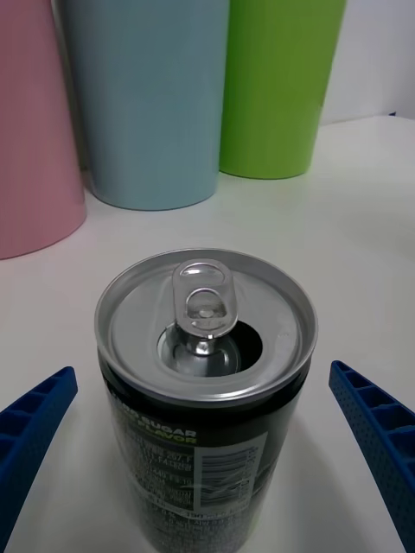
### Depth check: is the light blue bin near (x=147, y=96) in front of the lime green bin near (x=276, y=83) from the camera's point of view? Write 1 for yes and 0 for no.
1

### The pink bin near (x=30, y=130) and pixel (x=234, y=187): which is further from the camera?
pixel (x=234, y=187)

### How far away from the viewer does the small dark aluminum can near (x=205, y=394) sit (centimetres)? A rough figure will do. Number only.
6

### what is distance of pixel (x=75, y=343) to the camera
[centimetres] A rough figure will do. Number only.
21

### Along the viewing direction, how far away is pixel (x=253, y=461) (centimetres)? A rough figure will do. Number only.
8

### please estimate depth for pixel (x=256, y=223)
[centimetres] A rough figure will do. Number only.
34

### what depth is pixel (x=400, y=410) at
[centimetres] A rough figure will do. Number only.
11

### Pixel (x=247, y=79) or pixel (x=87, y=276): which one is farther away from the camera?
pixel (x=247, y=79)

